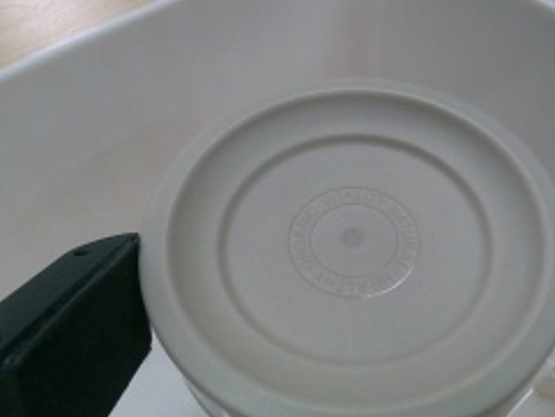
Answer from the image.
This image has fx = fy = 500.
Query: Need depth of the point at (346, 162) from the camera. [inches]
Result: 4.1 inches
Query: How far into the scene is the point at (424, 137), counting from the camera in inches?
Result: 4.1 inches
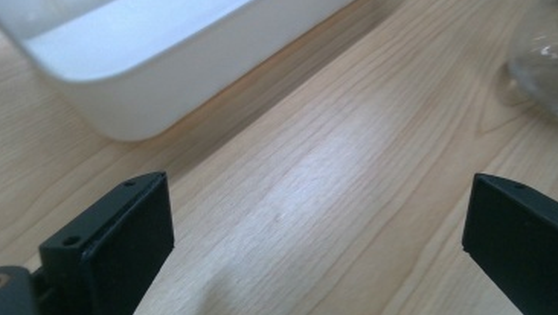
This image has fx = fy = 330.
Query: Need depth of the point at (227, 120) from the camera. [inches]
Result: 6.8 inches
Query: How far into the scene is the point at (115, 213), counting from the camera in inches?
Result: 2.8 inches
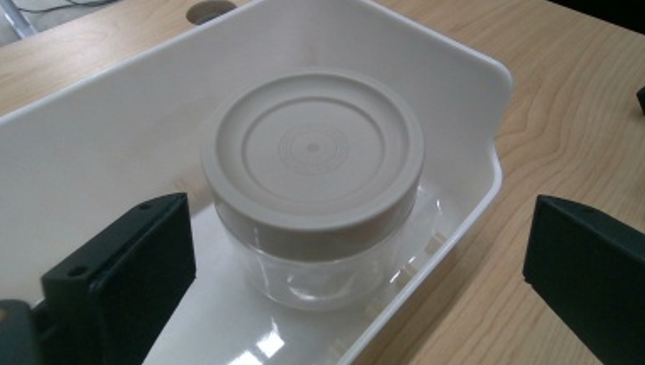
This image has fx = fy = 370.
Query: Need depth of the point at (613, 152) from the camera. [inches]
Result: 9.6 inches
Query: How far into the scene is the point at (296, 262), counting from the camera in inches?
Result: 4.8 inches
